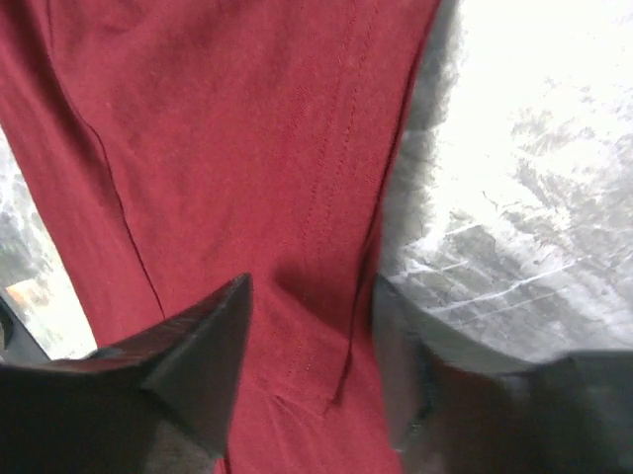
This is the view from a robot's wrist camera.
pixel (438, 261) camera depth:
0.132 m.
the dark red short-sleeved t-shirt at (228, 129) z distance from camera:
0.154 m.
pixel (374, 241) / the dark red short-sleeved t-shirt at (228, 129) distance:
0.073 m.
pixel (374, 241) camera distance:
0.138 m.
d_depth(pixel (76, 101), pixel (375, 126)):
0.073 m.
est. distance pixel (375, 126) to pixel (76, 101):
0.161 m.
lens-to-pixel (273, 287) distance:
0.167 m.
